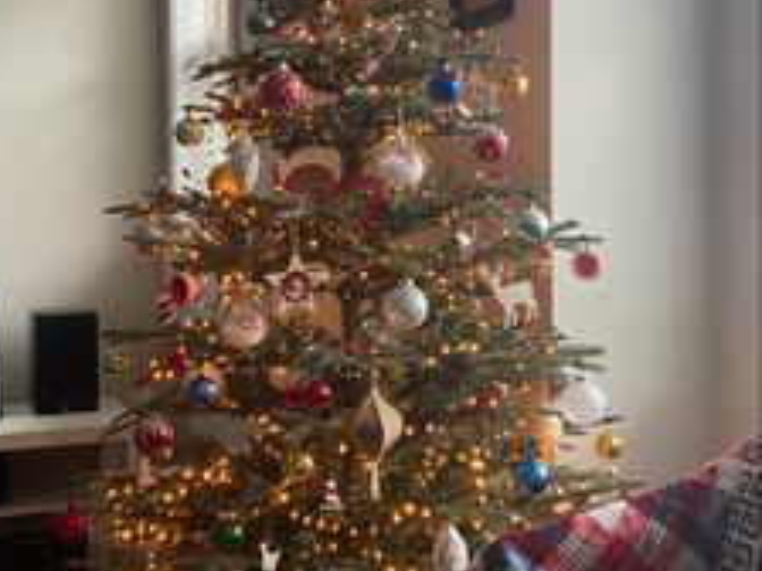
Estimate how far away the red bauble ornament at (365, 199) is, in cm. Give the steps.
Edge pixels: (365, 175), (365, 231)
Real size ~ 10.0 cm
Apparent size = 231 - 175 = 56 px
Focal length ~ 1130 px
Depth = focal length * real size / apparent size = 1130 * 10.0 / 56 = 201.8 cm
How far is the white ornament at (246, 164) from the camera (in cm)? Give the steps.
Edge pixels: (239, 133), (251, 193)
Real size ~ 10.7 cm
Apparent size = sqrt((251 - 239)**2 + (193 - 133)**2) = 61 px
Depth = focal length * real size / apparent size = 1130 * 10.7 / 61 = 198.2 cm
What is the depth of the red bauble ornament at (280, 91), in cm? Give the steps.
Edge pixels: (283, 64), (283, 113)
Real size ~ 8.4 cm
Apparent size = 113 - 64 = 49 px
Depth = focal length * real size / apparent size = 1130 * 8.4 / 49 = 193.7 cm
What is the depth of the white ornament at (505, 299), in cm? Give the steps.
Edge pixels: (481, 265), (516, 326)
Real size ~ 13.2 cm
Apparent size = sqrt((516 - 481)**2 + (326 - 265)**2) = 70 px
Depth = focal length * real size / apparent size = 1130 * 13.2 / 70 = 213.1 cm
